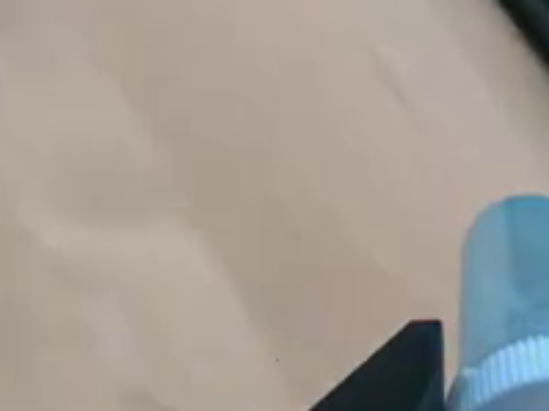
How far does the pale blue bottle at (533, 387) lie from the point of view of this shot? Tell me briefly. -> 8.8 centimeters from the camera.
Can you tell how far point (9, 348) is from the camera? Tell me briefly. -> Around 29.8 centimeters.
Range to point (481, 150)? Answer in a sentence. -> Its depth is about 34.4 centimeters.
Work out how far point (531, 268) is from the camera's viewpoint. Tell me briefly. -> About 11.7 centimeters.
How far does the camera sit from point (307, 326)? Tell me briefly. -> Depth: 30.7 centimeters.
